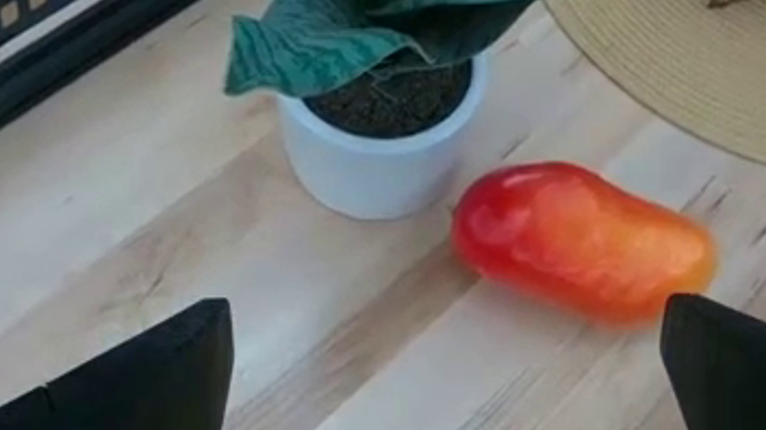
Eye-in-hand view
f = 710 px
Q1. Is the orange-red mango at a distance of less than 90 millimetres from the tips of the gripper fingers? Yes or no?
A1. no

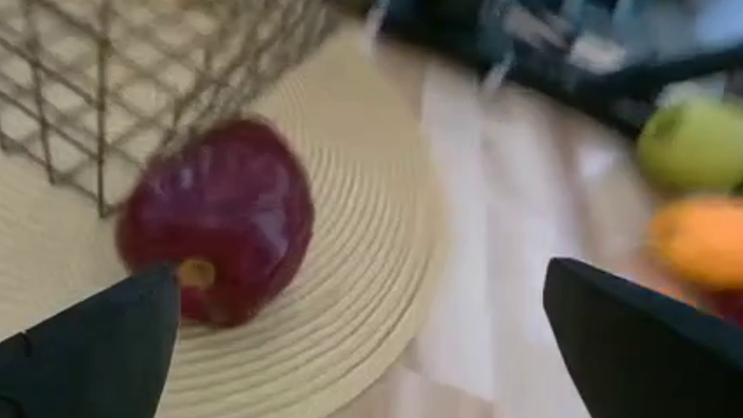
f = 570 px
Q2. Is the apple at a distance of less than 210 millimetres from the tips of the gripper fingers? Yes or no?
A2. yes

